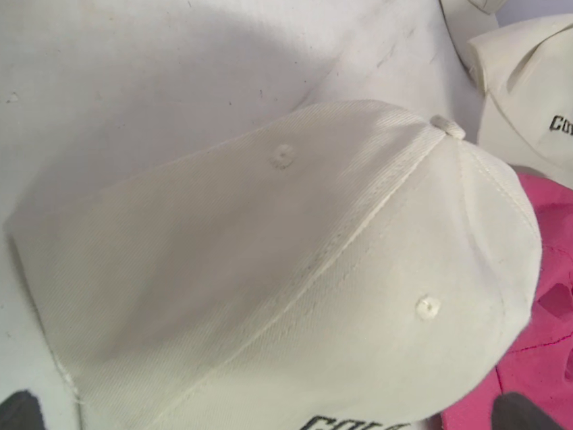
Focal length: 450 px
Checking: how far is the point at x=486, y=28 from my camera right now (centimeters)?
52 cm
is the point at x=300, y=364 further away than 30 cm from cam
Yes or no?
no
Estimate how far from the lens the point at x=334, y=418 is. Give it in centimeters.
15 cm
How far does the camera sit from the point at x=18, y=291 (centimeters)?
14 cm
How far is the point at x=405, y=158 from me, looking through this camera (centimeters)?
15 cm
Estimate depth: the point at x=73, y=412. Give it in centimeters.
15 cm
